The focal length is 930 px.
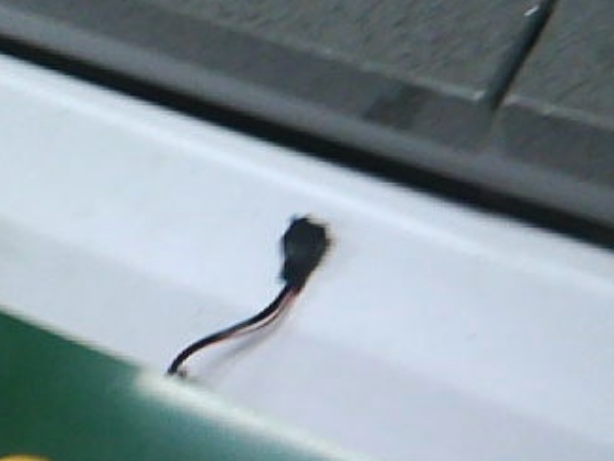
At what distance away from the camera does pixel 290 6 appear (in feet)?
1.478

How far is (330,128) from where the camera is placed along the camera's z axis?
0.499 m

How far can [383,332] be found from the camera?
0.442m

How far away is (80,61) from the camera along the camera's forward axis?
0.579 metres

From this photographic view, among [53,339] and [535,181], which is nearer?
[53,339]

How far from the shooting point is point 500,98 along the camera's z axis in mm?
406

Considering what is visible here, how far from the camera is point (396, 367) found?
0.429m

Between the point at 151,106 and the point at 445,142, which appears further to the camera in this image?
the point at 151,106

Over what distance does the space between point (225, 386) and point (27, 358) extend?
0.097 m

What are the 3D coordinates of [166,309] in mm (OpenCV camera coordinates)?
(-71, 40, 464)

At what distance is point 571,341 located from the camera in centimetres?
42.9

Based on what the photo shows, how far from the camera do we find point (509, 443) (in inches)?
15.72

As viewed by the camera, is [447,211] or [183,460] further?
[447,211]

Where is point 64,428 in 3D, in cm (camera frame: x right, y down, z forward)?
(-9.3, 7.6, 35.4)

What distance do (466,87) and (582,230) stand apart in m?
0.112

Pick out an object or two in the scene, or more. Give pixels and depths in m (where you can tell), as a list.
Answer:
- thin wire [260, 318]
- white table [500, 339]: 0.433 m

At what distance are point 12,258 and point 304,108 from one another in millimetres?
175

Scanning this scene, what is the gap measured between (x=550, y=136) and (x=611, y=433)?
0.430ft
